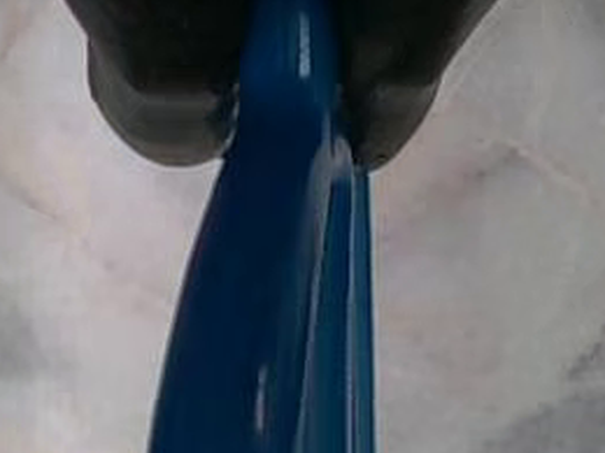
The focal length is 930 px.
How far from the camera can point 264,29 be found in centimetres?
6.9

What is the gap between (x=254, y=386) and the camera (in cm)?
6.1

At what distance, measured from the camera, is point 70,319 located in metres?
0.661

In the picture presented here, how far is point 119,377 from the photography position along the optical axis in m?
0.671

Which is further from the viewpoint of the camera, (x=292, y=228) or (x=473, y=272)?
(x=473, y=272)

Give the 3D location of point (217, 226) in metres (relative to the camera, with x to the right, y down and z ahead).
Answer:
(-0.006, 0.000, 0.066)

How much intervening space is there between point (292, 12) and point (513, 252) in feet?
2.052

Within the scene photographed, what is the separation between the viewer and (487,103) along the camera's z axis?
654mm

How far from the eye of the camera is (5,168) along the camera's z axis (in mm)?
636

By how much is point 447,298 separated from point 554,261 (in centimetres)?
8.1

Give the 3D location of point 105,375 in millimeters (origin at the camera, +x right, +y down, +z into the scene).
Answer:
(-144, 109, 670)

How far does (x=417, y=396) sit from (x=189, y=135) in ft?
2.052

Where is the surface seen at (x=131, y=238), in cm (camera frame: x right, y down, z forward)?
(-12.2, 0.8, 65.3)

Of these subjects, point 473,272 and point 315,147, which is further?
point 473,272

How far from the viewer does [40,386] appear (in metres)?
0.669

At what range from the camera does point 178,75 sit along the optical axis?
75 millimetres

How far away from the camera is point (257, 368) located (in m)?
0.061

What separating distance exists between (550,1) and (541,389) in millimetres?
278

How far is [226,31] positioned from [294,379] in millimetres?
27

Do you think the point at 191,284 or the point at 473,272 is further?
the point at 473,272
